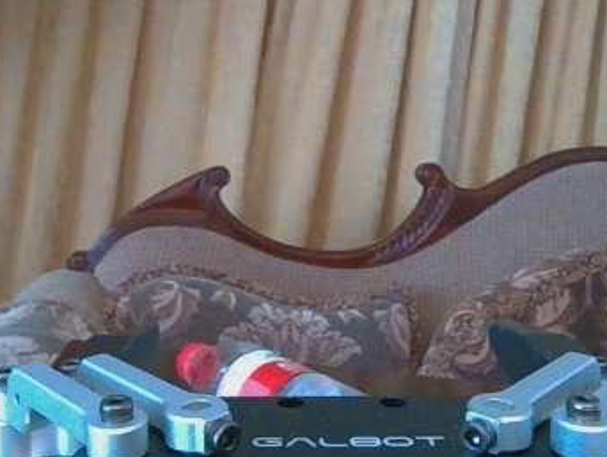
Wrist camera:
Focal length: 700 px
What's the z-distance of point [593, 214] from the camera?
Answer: About 184 cm.
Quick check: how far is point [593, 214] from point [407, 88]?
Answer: About 77 cm.
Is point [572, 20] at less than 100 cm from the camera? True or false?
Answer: False.
